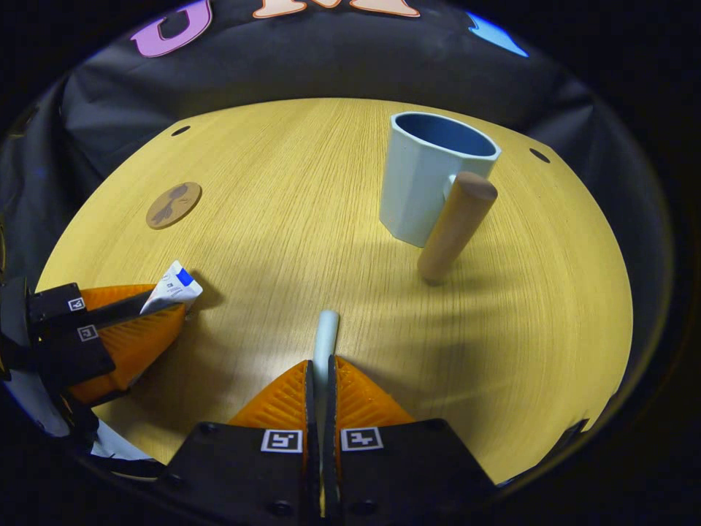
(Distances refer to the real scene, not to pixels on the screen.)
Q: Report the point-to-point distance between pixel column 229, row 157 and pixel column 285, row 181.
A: ~12.9 cm.
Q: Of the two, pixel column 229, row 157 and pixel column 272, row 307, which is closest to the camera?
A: Pixel column 272, row 307.
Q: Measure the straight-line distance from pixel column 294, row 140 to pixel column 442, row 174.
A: ~25.6 cm.
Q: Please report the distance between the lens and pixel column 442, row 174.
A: ~12.3 cm.
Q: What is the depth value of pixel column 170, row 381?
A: ~12.2 cm.
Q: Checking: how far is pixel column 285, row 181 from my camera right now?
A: ~23.8 cm.
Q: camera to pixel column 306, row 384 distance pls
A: ~10.6 cm.
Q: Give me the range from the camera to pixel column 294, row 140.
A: ~29.1 cm.
